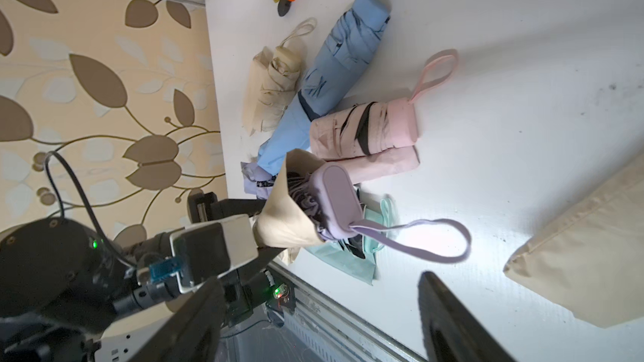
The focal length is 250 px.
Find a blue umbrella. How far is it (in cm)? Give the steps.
Position in the image: (352, 42)
Edges: (326, 39), (368, 65)
Size in the image = sqrt((368 - 326)**2 + (65 - 39)**2) = 49 px
Actual size ~ 6.7 cm
Depth = focal length * actual size / size in the image = 250 * 6.7 / 49 = 34.2 cm
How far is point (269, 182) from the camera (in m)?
0.548
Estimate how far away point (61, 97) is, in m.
0.631
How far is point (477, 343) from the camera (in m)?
0.062
